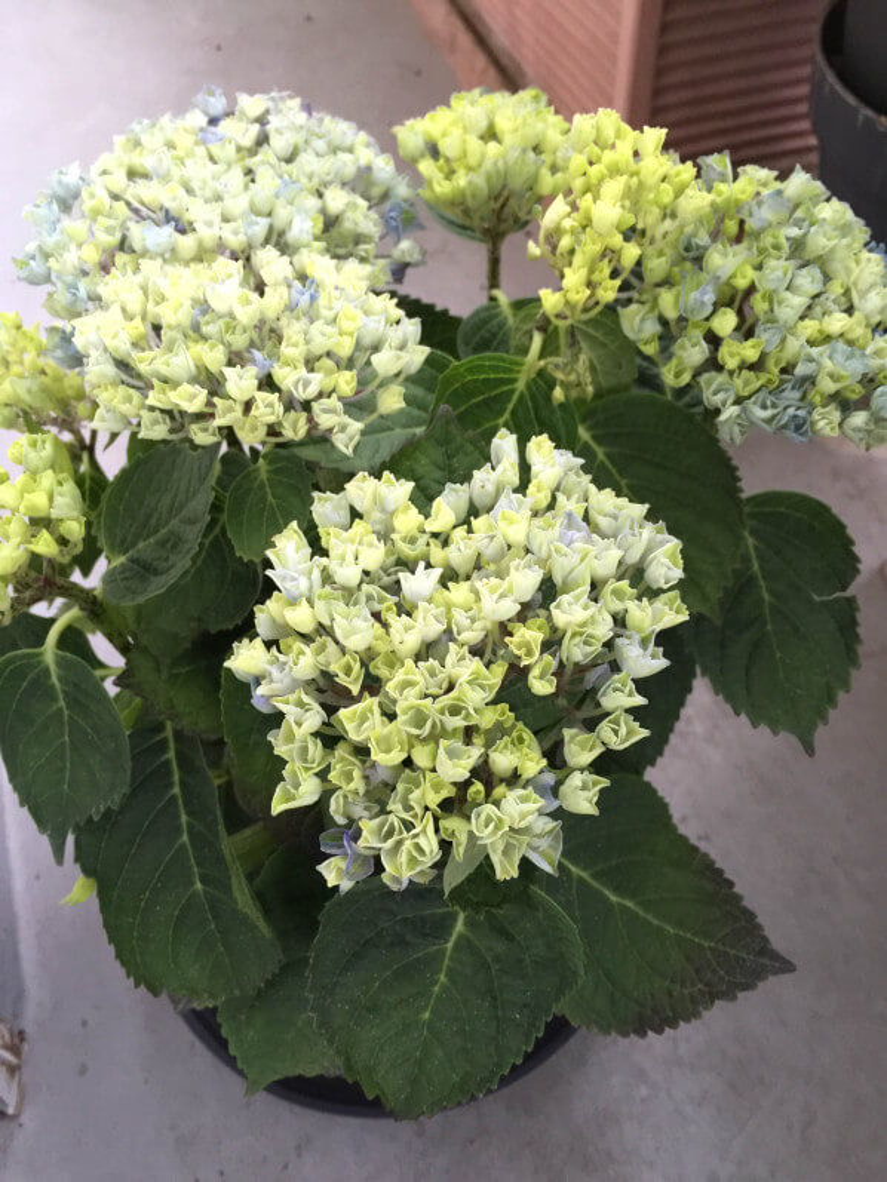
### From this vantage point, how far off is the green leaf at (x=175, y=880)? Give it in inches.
29 inches

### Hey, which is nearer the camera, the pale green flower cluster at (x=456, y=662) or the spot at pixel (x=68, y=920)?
the pale green flower cluster at (x=456, y=662)

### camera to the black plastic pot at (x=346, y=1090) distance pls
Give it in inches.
34 inches

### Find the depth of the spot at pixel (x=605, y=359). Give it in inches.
29 inches

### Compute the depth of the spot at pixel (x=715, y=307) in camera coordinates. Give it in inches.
27 inches

